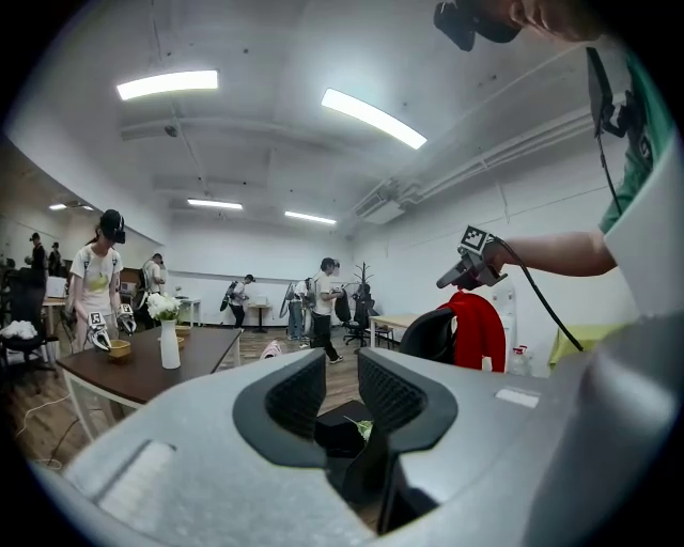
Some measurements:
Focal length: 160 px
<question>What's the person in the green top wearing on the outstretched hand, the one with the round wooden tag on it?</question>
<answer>The tag is a square black-and-white marker.</answer>
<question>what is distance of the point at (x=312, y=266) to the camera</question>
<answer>510cm</answer>
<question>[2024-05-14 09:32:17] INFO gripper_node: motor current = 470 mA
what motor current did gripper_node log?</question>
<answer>470 mA</answer>
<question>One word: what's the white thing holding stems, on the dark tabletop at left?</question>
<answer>Vase</answer>
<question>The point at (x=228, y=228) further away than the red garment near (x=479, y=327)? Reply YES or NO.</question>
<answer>YES</answer>
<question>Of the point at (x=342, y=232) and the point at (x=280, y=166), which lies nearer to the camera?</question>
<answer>the point at (x=280, y=166)</answer>
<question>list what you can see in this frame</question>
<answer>Several people, some with headsets or backpacks, tables, chairs, a coat rack, ceiling lights, a bowl, white flowers, a red cloth and the dark gripper jaws.</answer>
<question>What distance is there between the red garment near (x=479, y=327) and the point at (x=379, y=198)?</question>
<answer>313cm</answer>
